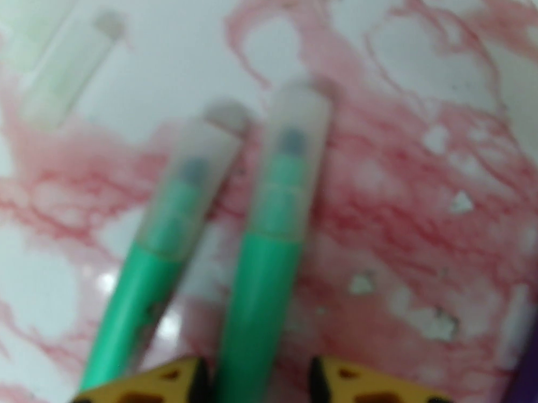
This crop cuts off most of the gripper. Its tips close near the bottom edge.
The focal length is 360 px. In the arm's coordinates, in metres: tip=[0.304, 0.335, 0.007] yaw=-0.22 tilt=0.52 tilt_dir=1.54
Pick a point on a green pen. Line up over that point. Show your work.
Green pen: at (259, 284)
Going straight down, the gripper lands at: (267, 377)
Error right in the picture: about -0.001 m
Error up in the picture: about 0.028 m
Picture right, in the arm's axes = (cos(yaw), sin(yaw)) = (cos(-0.22), sin(-0.22)) = (0.976, -0.218)
Picture up, in the arm's axes = (-sin(yaw), cos(yaw)) = (0.218, 0.976)
Move = error right * picture right + error up * picture up = -0.001 * (0.976, -0.218) + 0.028 * (0.218, 0.976) = (0.005, 0.028) m
Target = tip + move = (0.304, 0.335) + (0.005, 0.028) = (0.309, 0.363) m
Distance to move = sqrt(0.005^2 + 0.028^2) = 0.028 m
Lined up before moving (within 0.02 m)? 0.028 >= 0.02, so no
